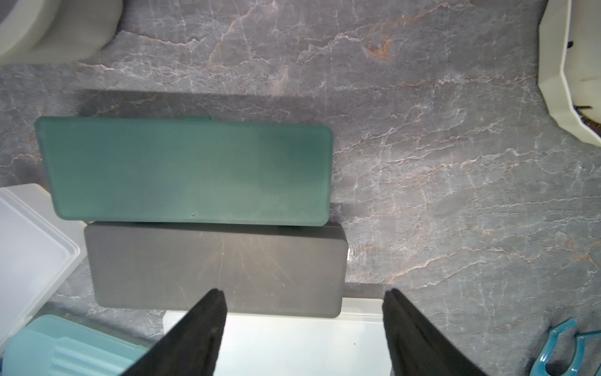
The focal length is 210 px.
**After spinning the image a full circle, would the dark green case at pixel <188, 169> lie right or left of centre?**
Left.

**If something struck the dark green case at pixel <188, 169> on its right as seen in the photo, would the dark green case at pixel <188, 169> move toward the edge or the middle of the frame?**
The edge.

